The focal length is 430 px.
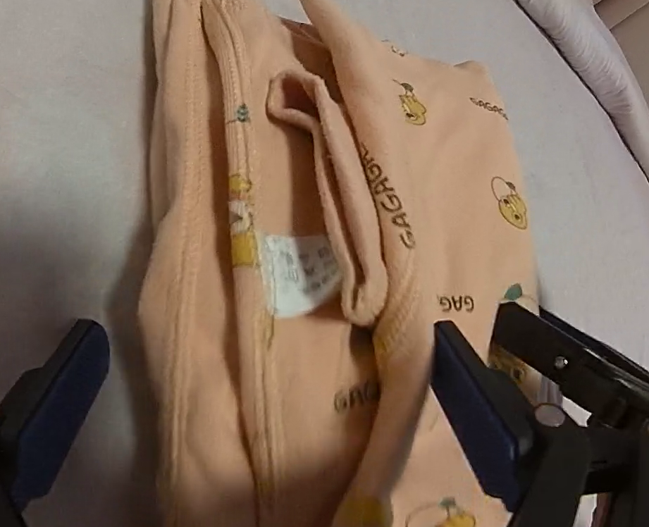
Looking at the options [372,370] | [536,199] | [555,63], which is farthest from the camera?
[555,63]

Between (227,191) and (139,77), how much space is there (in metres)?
0.06

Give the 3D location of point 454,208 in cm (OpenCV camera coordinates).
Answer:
(5.3, -2.1, 16.9)

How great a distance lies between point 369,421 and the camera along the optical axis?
0.11 m

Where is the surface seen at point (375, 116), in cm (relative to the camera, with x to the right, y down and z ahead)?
(1.6, -4.3, 12.3)

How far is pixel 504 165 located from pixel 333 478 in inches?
6.50

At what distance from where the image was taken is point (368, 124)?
121 mm

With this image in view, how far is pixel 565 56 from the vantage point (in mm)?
579

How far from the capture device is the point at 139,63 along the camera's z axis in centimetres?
13.0

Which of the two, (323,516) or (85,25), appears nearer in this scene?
(323,516)

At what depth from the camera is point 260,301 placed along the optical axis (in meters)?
0.10

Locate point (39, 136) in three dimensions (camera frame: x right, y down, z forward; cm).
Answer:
(-8.4, -3.6, 10.3)

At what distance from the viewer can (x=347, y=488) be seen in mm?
98

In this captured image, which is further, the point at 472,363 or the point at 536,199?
the point at 536,199

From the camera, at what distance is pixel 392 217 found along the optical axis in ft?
0.38

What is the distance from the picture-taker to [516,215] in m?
0.19

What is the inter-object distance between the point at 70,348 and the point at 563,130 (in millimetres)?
500

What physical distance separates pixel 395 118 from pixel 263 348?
82 mm

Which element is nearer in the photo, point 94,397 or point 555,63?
point 94,397

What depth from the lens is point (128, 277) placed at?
113 millimetres

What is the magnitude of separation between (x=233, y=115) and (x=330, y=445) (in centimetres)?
8.8

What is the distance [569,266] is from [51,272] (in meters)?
0.34

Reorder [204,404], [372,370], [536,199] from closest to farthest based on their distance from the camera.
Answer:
[204,404]
[372,370]
[536,199]
